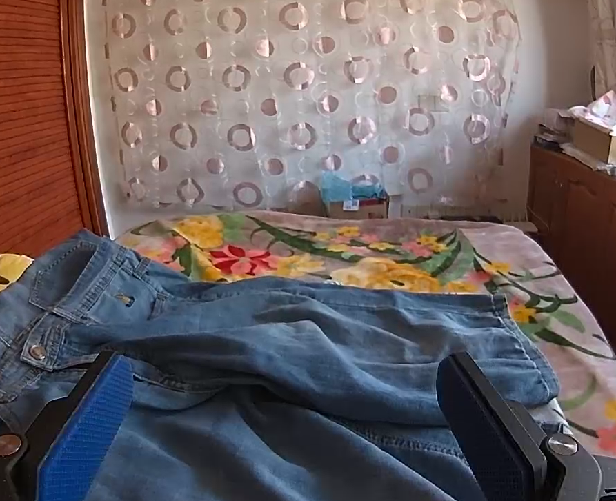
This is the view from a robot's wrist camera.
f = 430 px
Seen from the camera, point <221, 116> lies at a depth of 214.5 cm.
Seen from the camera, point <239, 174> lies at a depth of 224.3 cm.
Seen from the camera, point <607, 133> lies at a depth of 136.7 cm.
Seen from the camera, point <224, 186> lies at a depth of 227.1 cm.
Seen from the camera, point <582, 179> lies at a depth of 154.8 cm.
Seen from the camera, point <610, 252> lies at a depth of 134.6 cm.
